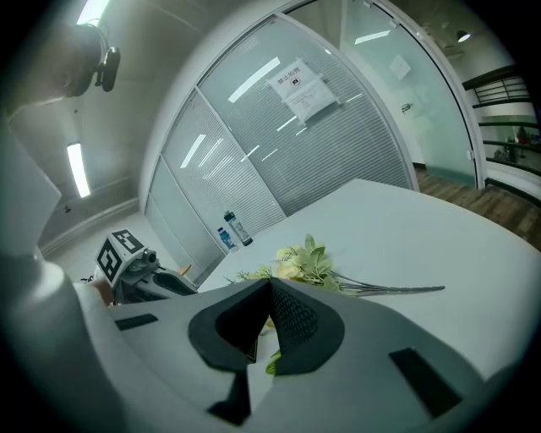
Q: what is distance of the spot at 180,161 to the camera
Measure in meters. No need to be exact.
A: around 1.40 meters
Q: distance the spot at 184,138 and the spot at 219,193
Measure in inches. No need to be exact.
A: around 33 inches
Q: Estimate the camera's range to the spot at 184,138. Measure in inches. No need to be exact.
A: around 49 inches
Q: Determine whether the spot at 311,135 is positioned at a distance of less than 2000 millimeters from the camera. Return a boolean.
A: true
